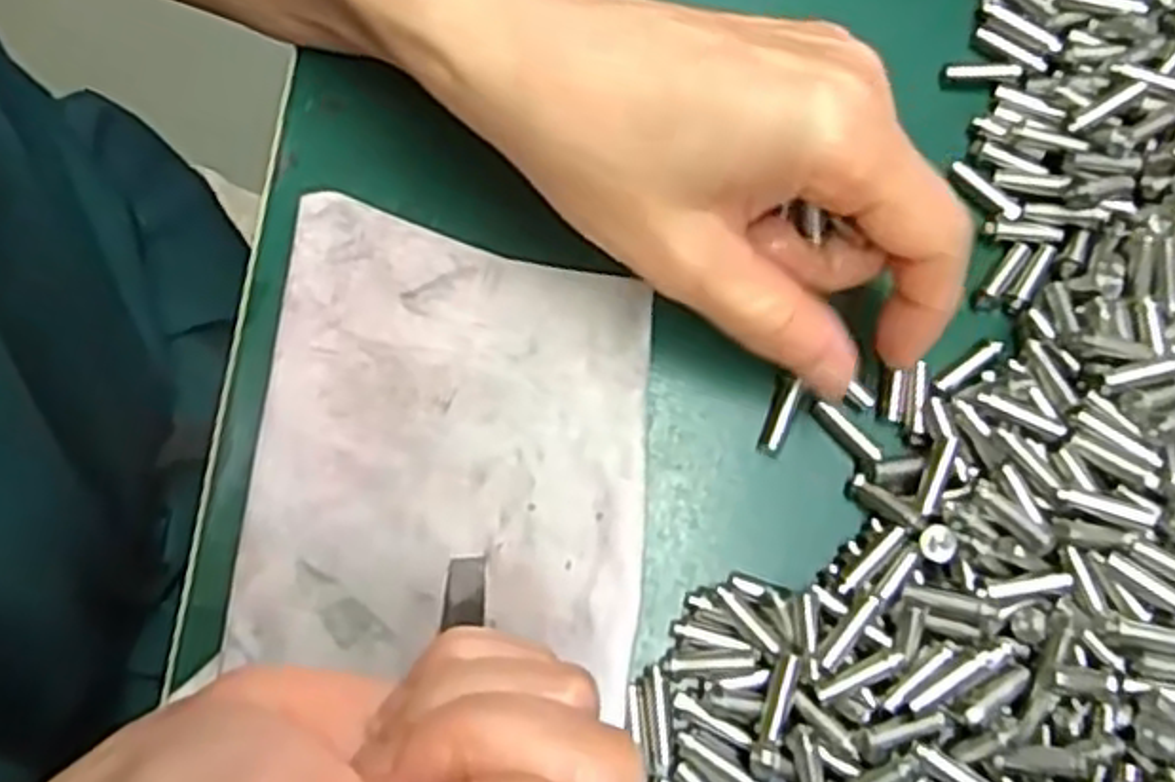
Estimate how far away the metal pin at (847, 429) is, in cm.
26.3
